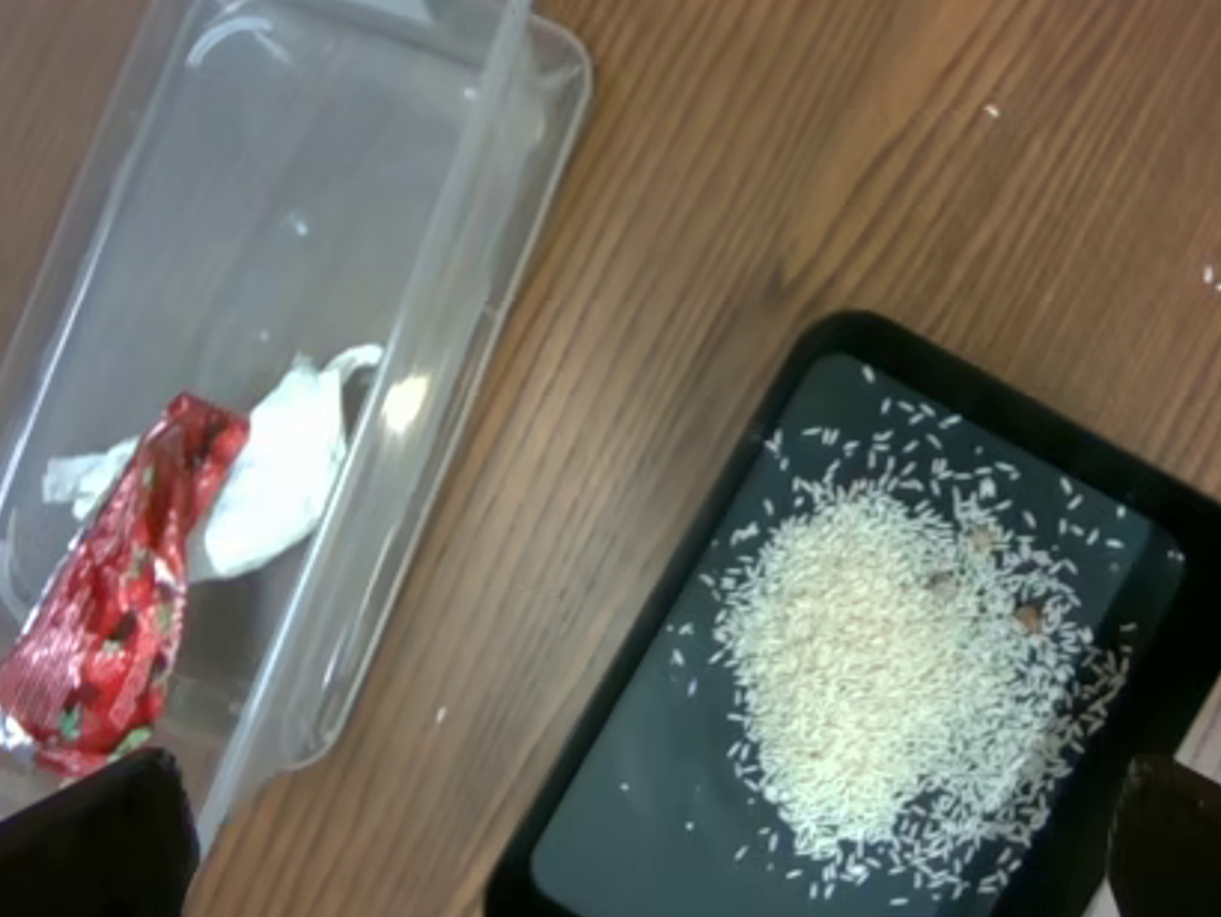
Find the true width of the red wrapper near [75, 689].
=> approx. 44 mm
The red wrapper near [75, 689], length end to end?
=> approx. 134 mm
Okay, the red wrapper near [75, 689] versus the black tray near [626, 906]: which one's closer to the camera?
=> the red wrapper
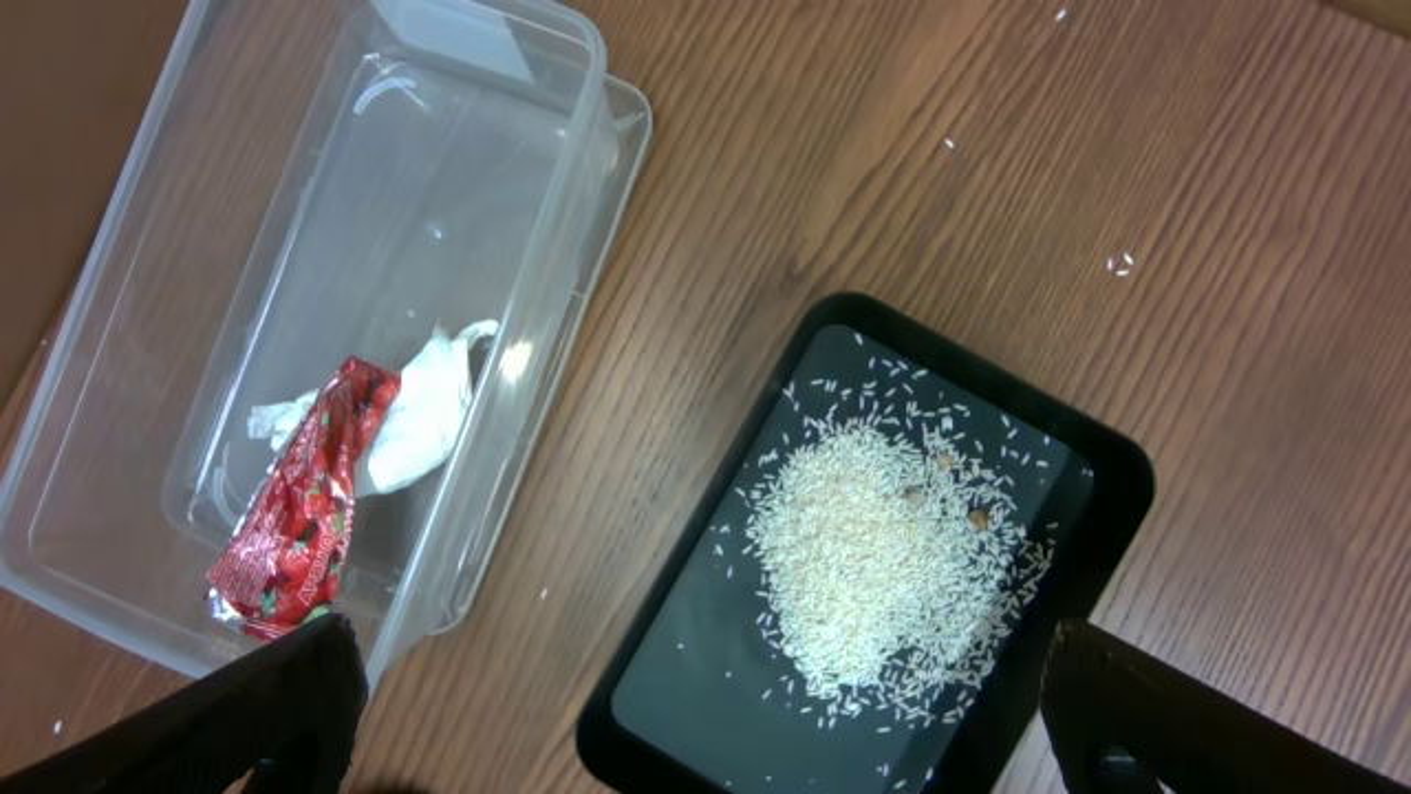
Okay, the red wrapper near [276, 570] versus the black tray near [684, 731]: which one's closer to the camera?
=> the red wrapper
